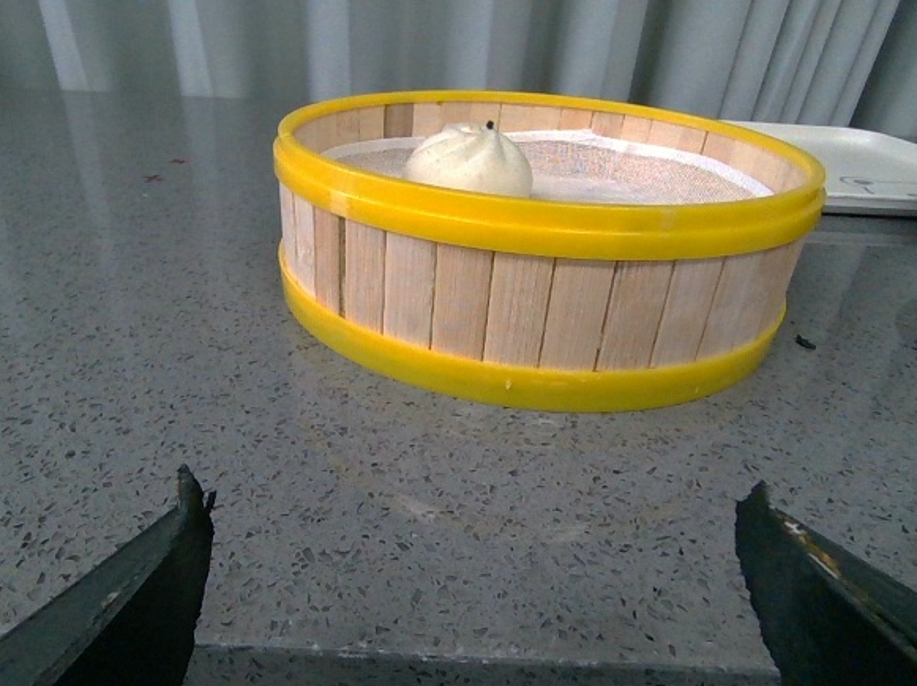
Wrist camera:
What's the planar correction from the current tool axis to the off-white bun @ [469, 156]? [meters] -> right by 0.016 meters and up by 0.022 meters
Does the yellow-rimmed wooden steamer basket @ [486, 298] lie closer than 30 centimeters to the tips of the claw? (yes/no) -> yes
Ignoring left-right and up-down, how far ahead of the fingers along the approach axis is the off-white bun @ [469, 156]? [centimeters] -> 19.7 centimeters
